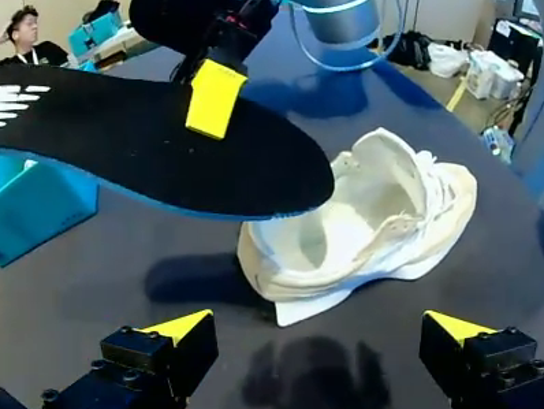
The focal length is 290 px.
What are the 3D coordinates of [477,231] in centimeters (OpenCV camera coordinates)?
(26.1, 3.6, 30.1)

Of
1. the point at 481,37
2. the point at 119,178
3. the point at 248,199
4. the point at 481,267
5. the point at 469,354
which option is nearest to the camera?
the point at 469,354

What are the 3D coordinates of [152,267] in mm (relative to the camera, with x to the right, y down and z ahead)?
(-156, 79, 345)

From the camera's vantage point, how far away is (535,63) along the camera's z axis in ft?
4.493

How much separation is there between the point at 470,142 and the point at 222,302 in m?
0.450

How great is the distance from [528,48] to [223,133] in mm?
2605

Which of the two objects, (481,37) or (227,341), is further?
(481,37)

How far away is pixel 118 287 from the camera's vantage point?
0.333 meters

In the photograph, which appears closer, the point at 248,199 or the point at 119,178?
the point at 119,178

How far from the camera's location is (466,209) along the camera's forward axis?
268 millimetres

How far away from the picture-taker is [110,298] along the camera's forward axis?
32.5cm

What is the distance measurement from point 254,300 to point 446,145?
36.8 cm

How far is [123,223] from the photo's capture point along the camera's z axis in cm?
39.5

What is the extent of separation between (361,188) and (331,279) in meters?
0.109

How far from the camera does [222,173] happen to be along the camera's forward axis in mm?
136

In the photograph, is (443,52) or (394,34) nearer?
(443,52)

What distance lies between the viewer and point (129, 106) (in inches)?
4.89

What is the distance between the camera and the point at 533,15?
1226 mm

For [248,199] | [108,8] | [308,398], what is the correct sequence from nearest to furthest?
[248,199] < [308,398] < [108,8]

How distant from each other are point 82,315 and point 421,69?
2.476 meters

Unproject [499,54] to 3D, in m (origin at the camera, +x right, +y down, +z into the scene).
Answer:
(1.820, -1.289, 1.597)

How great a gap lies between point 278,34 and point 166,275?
700 mm

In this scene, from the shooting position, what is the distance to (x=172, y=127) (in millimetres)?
133
